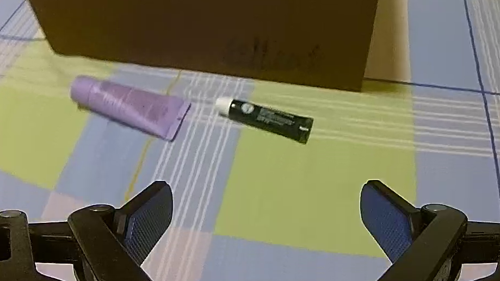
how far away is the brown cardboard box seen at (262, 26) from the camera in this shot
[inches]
12.9

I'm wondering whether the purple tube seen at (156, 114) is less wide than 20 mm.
no

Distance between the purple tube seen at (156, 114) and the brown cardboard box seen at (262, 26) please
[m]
0.118

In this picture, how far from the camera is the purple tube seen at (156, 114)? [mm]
344

